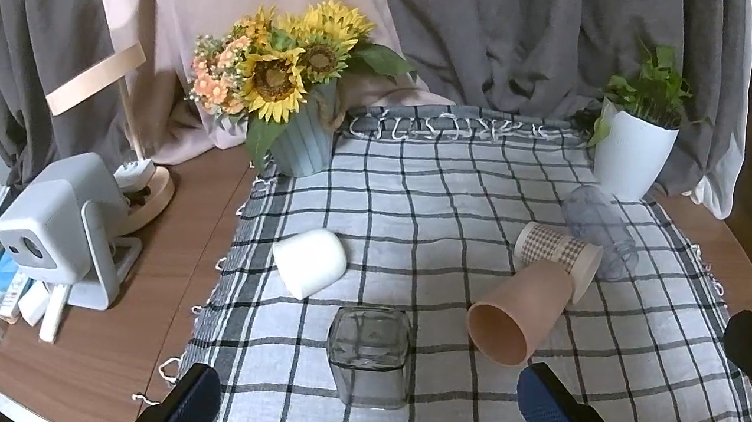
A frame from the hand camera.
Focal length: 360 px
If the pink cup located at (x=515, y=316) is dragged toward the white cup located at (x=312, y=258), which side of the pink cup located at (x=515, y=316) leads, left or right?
Left

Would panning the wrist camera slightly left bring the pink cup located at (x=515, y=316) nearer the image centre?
No

